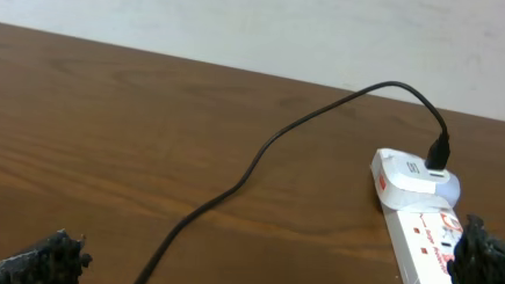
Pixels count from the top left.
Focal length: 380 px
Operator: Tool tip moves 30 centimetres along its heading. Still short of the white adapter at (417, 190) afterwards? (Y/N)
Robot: N.
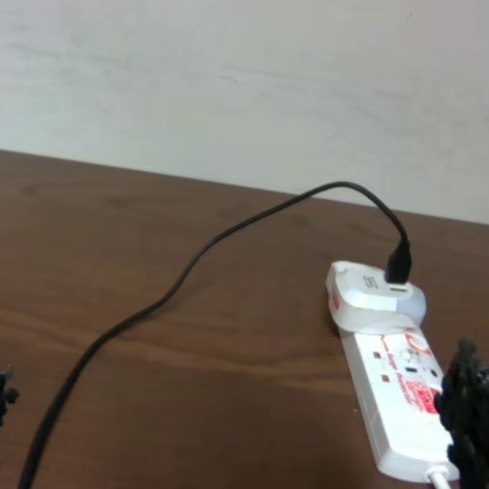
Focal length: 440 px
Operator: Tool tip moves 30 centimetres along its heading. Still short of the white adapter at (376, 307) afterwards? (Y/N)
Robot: N.
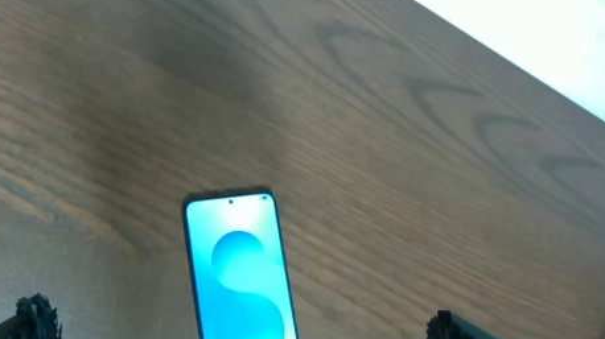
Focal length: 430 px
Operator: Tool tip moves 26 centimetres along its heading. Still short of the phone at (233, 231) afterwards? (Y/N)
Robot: N.
